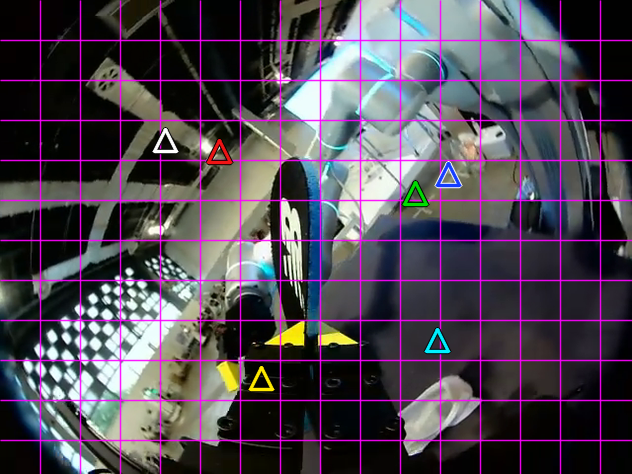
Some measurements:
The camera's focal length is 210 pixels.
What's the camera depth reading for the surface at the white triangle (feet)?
Approx. 14.1 feet

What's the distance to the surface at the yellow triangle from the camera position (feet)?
Approx. 0.2 feet

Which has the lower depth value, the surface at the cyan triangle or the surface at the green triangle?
The surface at the cyan triangle

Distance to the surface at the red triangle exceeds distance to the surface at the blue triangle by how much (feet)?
Approx. 15.3 feet

